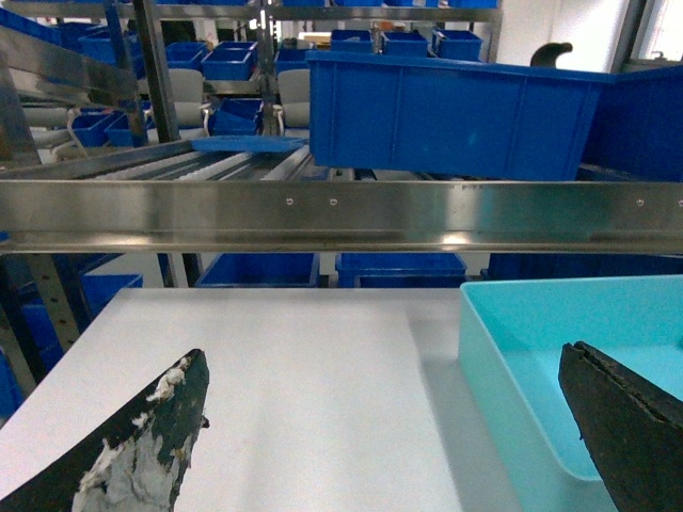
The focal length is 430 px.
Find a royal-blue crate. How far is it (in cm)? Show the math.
Location: (494, 120)
Endpoints: (310, 107), (589, 127)
Apparent span = sqrt((589 - 310)^2 + (127 - 107)^2) = 280 px
True span ≈ 44.1 cm
Distance = focal length * true span / apparent span = 430 * 44.1 / 280 = 67.7 cm
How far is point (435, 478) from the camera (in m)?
0.376
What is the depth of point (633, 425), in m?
0.079
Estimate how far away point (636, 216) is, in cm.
55.8
